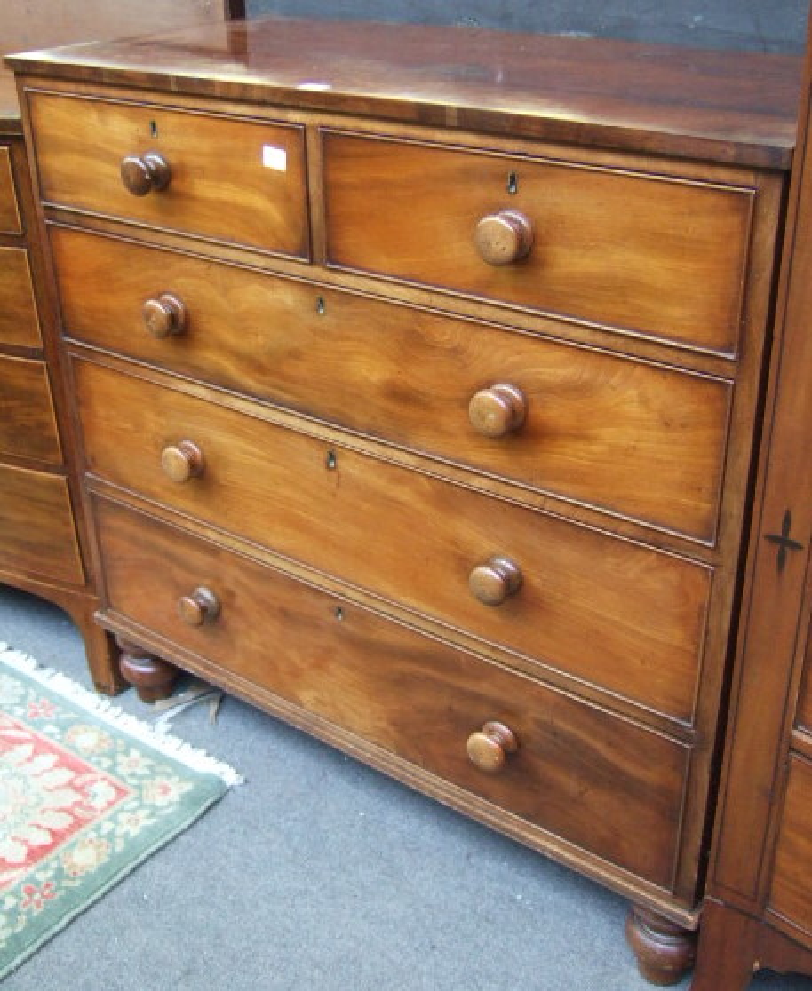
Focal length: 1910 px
Query: Estimate the turned wooden knob near (503,237)'s real width, not how big it looks in the image. I need it in m. Answer in a sentence.
Result: That'd be about 0.06 m.
Query: What's the as-the-crow-flies distance from the turned wooden knob near (503,237) to the long drawer near (414,379)? I need it in m. Tell me briefly.
Result: Roughly 0.27 m.
Query: What's the distance to the turned wooden knob near (503,237) from the camera position? I need it in m. Tell me briefly.
Result: Roughly 2.12 m.
Query: Which is nearer in depth, the long drawer near (414,379) or the turned bun foot near (146,672)? Tell me briefly.
Result: the long drawer
